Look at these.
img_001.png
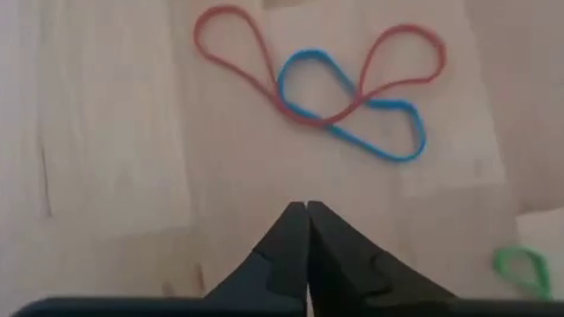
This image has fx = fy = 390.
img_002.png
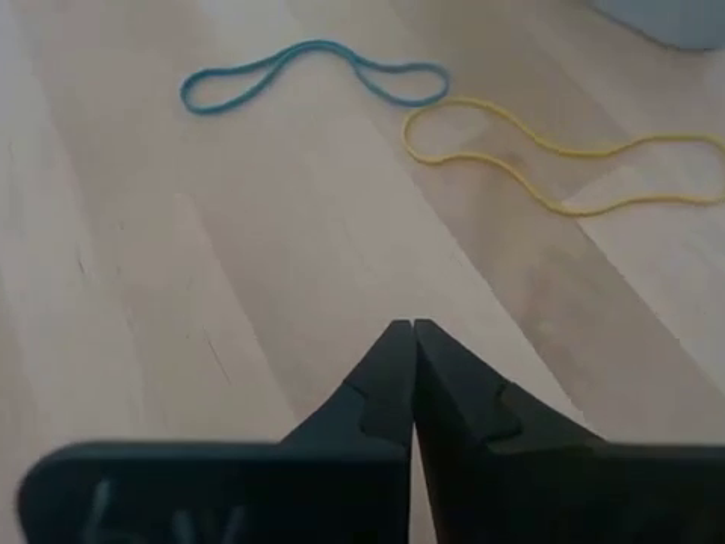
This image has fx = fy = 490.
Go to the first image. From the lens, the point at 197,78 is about 176mm away.
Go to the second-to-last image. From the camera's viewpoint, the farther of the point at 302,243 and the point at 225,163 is the point at 225,163.
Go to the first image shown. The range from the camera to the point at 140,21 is 180mm.
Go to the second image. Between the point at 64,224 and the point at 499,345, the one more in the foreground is the point at 499,345.
